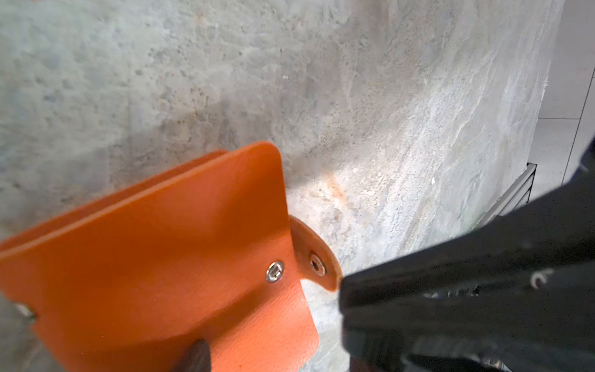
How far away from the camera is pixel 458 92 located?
236 mm

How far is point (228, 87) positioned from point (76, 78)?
1.69 inches

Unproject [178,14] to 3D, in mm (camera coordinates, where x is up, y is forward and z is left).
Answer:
(47, 79, 35)

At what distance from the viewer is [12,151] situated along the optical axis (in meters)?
0.059

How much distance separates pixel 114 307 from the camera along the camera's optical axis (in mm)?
66

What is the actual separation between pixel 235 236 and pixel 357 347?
46mm

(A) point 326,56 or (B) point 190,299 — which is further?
(A) point 326,56

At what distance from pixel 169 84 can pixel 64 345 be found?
7.1 centimetres

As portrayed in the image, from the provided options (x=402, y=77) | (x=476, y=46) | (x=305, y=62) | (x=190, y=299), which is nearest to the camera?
(x=190, y=299)

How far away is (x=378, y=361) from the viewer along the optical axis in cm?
7.2

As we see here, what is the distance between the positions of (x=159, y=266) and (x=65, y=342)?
0.087 ft

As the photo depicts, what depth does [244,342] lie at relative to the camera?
3.90 inches

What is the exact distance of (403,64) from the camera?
0.170 metres

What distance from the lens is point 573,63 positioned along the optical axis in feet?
1.587

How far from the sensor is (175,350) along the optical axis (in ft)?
0.263

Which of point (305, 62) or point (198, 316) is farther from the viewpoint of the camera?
point (305, 62)

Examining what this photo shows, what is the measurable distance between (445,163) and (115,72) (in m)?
0.251

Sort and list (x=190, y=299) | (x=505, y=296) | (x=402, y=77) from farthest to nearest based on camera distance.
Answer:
(x=402, y=77), (x=190, y=299), (x=505, y=296)

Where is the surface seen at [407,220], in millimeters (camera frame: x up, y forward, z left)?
(-26, 218, -85)

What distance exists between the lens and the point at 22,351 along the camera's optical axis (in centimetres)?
6.5

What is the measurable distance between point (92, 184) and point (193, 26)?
5.3cm

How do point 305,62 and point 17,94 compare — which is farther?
point 305,62

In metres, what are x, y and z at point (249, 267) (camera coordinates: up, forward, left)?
(-0.027, 0.093, 0.017)
